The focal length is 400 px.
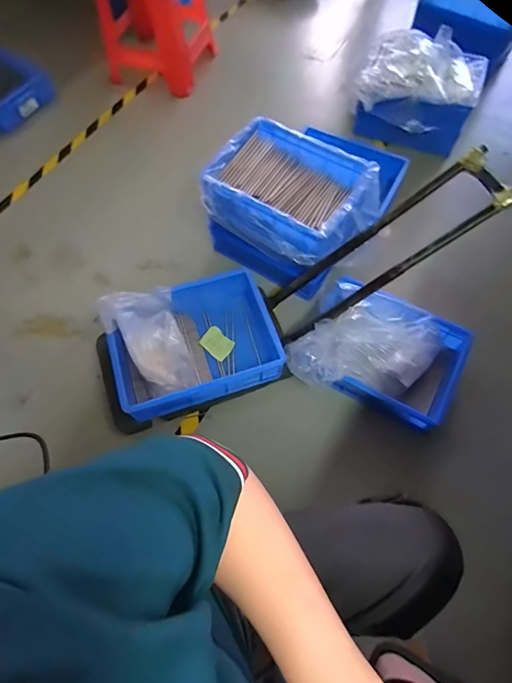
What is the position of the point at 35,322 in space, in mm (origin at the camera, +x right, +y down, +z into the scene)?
(-677, -58, 1234)

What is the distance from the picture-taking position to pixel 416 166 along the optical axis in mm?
1463

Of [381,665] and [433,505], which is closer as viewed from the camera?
[381,665]

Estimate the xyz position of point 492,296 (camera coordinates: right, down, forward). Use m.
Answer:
(0.789, -0.149, 1.339)

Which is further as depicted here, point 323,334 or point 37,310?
point 37,310

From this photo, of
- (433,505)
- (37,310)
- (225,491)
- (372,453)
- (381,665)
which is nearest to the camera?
(225,491)

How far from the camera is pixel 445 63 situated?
1.37 m

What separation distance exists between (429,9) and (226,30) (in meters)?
0.87

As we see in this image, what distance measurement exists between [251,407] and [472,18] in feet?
5.01

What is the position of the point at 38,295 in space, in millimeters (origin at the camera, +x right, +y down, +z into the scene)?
(-738, -156, 1368)

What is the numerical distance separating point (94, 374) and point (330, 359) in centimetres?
68.3

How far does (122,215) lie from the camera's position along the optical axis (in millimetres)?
1516

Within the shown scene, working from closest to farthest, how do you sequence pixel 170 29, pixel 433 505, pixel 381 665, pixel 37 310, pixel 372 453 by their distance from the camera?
pixel 381 665
pixel 433 505
pixel 372 453
pixel 37 310
pixel 170 29

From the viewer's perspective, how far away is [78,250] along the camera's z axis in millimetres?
1412

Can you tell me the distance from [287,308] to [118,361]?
550mm

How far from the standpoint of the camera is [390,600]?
461 mm

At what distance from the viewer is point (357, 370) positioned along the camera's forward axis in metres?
1.07

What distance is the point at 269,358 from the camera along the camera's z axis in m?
1.01

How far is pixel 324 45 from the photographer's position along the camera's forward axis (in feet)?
7.12

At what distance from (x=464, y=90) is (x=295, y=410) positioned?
44.64 inches

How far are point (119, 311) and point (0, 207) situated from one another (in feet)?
2.90

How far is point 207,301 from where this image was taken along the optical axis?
3.633 feet

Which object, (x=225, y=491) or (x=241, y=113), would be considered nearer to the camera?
(x=225, y=491)
